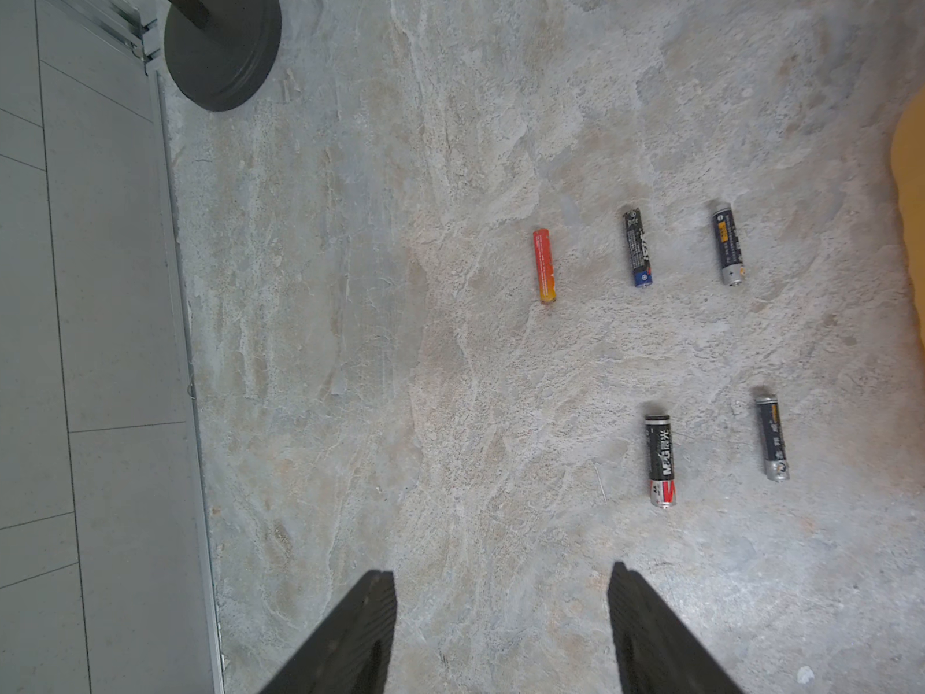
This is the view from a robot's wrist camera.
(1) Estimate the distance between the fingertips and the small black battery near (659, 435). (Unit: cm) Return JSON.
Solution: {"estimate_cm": 14.7}
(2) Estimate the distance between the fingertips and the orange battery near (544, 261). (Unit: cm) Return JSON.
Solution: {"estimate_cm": 18.1}
